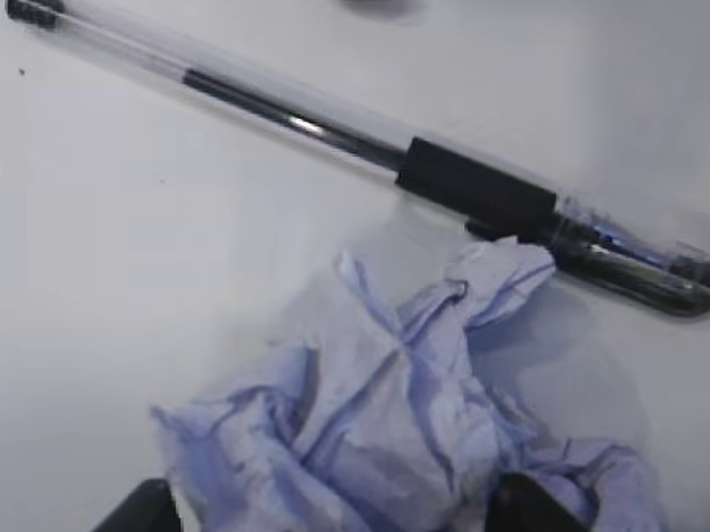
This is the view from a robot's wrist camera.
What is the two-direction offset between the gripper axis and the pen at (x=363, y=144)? 0.009 m right; 0.044 m up
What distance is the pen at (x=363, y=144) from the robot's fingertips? around 0.073 m
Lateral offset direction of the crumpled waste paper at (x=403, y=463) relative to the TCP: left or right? right
